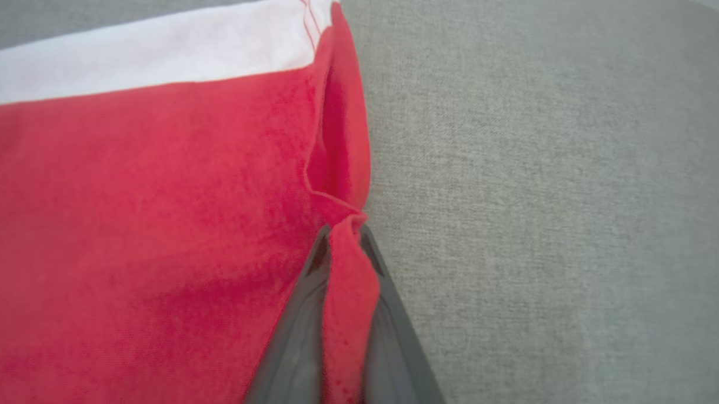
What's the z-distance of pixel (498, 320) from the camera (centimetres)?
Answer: Maybe 9.6 centimetres.
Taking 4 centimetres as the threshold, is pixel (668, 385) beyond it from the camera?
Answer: yes
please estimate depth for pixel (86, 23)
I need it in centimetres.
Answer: About 12.0 centimetres from the camera.
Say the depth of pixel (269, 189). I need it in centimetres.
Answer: Somewhere near 10.1 centimetres.
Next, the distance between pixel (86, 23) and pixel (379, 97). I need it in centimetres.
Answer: About 12.9 centimetres.
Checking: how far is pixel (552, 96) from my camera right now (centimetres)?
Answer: 13.1 centimetres from the camera.
